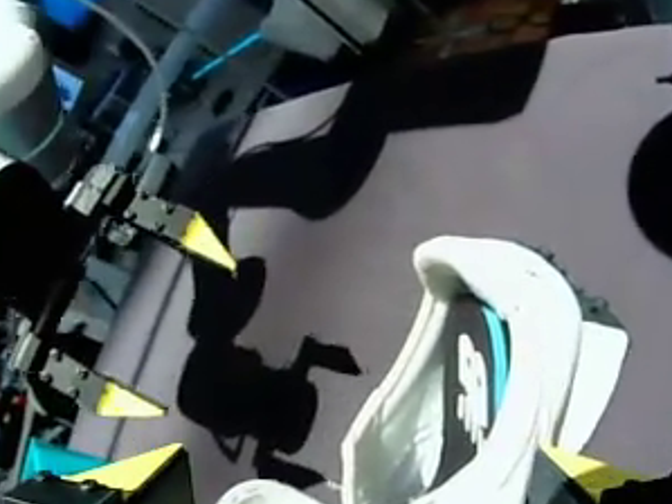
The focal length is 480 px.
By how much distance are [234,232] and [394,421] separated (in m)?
0.470

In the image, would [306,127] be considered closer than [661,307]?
No

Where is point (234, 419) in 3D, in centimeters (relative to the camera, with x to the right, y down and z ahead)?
(-10.6, 17.1, 46.1)

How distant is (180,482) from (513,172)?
31.7cm

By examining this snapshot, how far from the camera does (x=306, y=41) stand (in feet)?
6.838

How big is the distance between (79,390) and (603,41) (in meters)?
0.449

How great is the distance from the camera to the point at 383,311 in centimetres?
37.7

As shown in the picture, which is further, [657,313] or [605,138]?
[605,138]

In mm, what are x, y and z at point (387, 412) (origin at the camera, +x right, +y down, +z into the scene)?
(24, 77, 219)

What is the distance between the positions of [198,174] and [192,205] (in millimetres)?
87

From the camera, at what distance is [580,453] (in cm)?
21.6

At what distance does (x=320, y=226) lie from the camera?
49.5cm

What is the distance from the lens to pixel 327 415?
0.373 m

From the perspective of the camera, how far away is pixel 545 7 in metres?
1.502

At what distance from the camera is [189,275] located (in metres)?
0.708

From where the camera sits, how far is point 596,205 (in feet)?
0.899

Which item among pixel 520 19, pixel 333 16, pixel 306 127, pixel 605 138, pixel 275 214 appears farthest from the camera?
pixel 333 16
